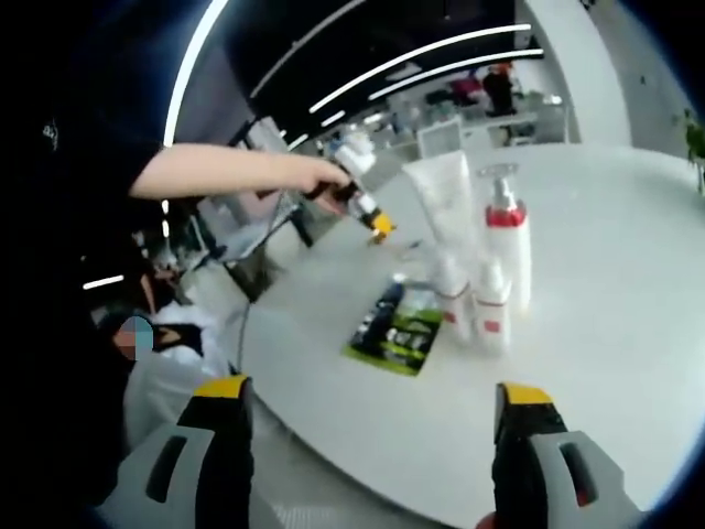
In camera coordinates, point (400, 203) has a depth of 70.4 cm.
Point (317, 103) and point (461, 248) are 438.7 cm apart.
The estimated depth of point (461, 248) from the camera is 19.6 cm.
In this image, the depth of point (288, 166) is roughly 33.4 cm.
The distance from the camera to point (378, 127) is 325.7 cm.
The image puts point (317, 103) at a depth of 322.6 cm.
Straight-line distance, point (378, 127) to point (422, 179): 385.5 cm.
